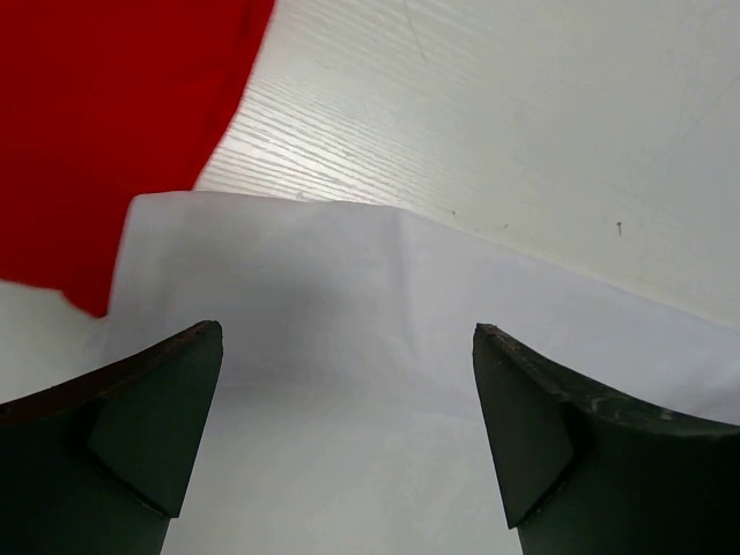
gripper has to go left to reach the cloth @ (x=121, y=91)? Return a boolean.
true
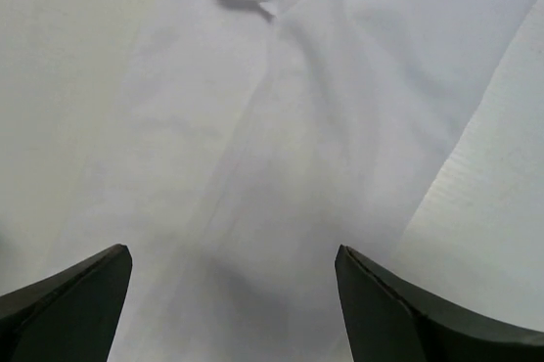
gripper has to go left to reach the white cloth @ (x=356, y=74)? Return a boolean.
false
